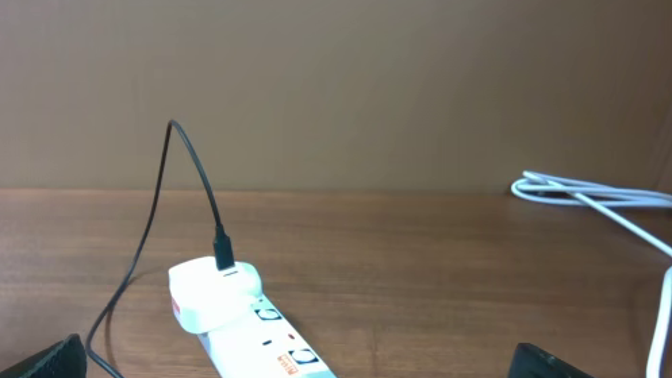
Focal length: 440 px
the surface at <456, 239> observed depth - 538 mm
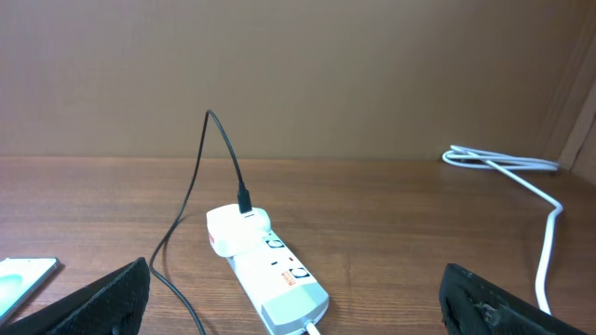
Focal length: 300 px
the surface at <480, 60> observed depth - 569 mm
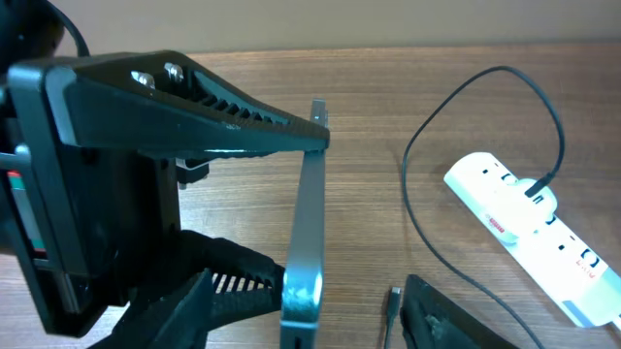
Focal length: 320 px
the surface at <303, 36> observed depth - 515 mm
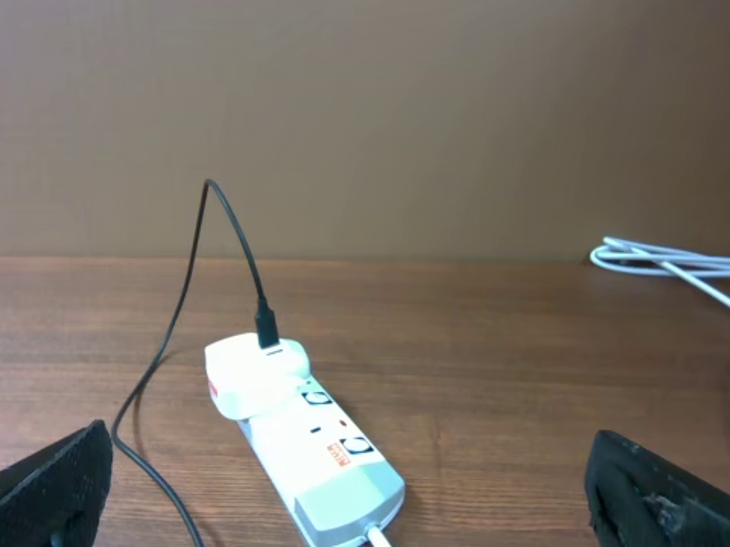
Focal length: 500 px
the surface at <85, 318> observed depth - 499 mm
